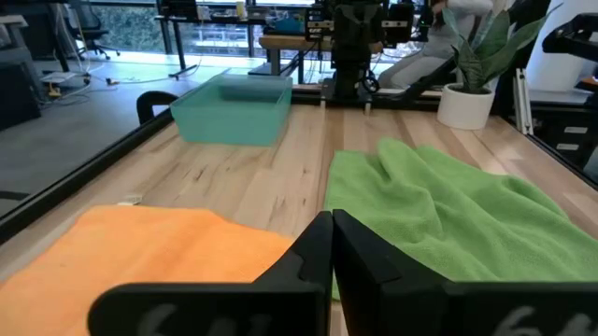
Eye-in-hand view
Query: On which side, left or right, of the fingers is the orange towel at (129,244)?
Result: To bring the tool in line with the orange towel at (129,244), nudge it left.
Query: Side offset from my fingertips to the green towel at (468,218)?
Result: The lateral move that lines the hand up with the green towel at (468,218) is 176 mm to the right.
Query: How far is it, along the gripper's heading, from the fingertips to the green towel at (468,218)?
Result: The forward distance from the fingertips along the gripper's pointing direction to the green towel at (468,218) is 203 mm.
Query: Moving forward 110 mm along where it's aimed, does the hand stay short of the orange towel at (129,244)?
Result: yes
